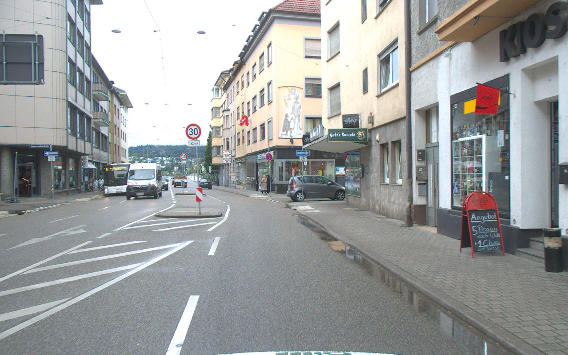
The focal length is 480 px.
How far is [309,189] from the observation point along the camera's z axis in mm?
29541

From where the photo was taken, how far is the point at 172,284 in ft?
22.8

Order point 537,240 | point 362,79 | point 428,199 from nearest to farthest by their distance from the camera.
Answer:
point 537,240, point 428,199, point 362,79

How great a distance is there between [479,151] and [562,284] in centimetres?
412

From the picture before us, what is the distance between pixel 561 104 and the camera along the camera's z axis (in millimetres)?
7542

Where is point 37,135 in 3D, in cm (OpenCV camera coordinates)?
(-1720, -255, 3270)

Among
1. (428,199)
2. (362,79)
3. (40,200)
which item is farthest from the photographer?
(40,200)

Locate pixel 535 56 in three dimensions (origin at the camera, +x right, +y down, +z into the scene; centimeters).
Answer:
(420, -191, 814)

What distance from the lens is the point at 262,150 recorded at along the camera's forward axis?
45972mm

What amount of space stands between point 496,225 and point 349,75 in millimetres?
13827

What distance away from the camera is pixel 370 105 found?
1879 centimetres

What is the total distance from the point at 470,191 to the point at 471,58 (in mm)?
2789

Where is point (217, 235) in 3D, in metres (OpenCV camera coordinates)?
(-1.89, 1.54, 12.75)

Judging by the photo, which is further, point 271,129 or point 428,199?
point 271,129

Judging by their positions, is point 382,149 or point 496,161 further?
point 382,149

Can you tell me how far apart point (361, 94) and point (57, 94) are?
2347cm

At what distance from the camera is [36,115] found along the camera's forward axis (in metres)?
32.7

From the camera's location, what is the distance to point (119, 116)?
261 feet

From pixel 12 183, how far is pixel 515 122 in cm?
3259

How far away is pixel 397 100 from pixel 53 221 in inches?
501

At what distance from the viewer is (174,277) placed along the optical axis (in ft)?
24.2

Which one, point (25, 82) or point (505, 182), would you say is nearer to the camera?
point (505, 182)

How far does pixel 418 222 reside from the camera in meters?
13.7
